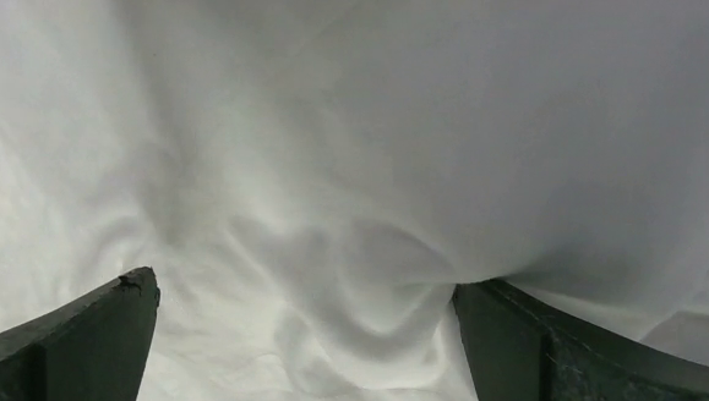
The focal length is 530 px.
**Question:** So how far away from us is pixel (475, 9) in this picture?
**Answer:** 117 millimetres

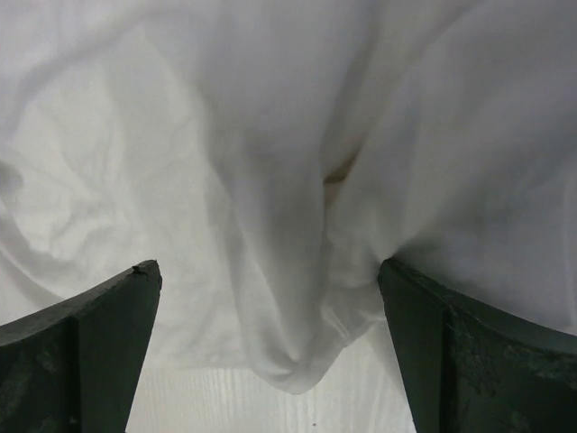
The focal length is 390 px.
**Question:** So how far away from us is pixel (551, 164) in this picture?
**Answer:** 124 millimetres

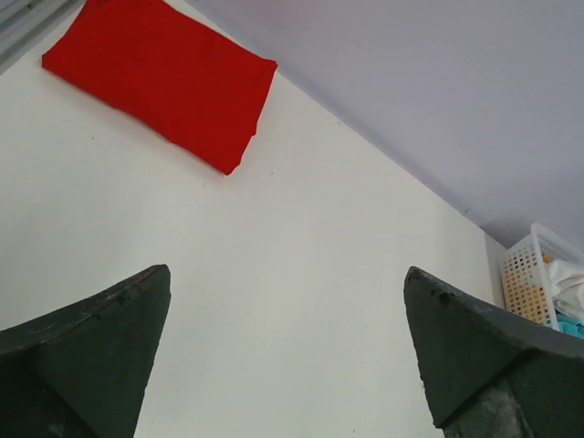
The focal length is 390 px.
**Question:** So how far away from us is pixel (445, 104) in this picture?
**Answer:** 669 millimetres

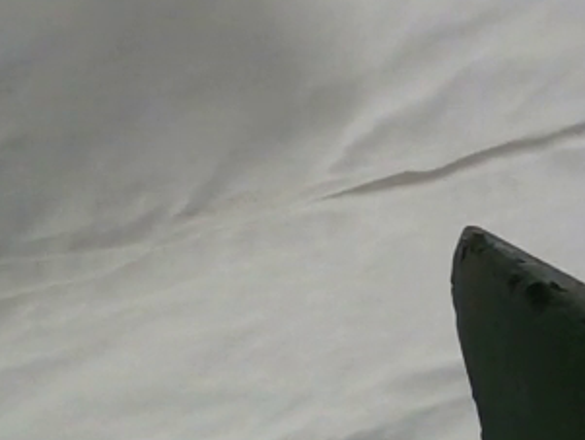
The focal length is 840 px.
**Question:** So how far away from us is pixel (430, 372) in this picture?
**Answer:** 264 millimetres

